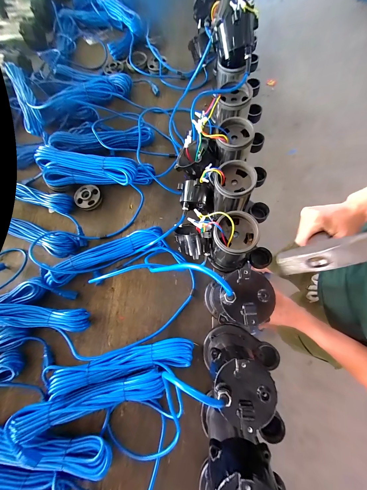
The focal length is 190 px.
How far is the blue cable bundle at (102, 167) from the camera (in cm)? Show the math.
Opposite edges: (35, 160), (154, 178)
Real span ~ 39.0 cm
Apparent span = sqrt((154 - 35)**2 + (178 - 160)**2) = 120 px
Depth = focal length * real span / apparent span = 190 * 39.0 / 120 = 61.8 cm
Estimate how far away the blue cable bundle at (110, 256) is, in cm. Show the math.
Opposite edges: (44, 280), (161, 230)
Real span ~ 37.1 cm
Apparent span = sqrt((161 - 44)**2 + (280 - 230)**2) = 127 px
Depth = focal length * real span / apparent span = 190 * 37.1 / 127 = 55.5 cm
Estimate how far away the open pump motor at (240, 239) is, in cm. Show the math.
Opposite edges: (232, 211), (232, 271)
Real span ~ 14.3 cm
Apparent span = 271 - 211 = 60 px
Depth = focal length * real span / apparent span = 190 * 14.3 / 60 = 45.3 cm
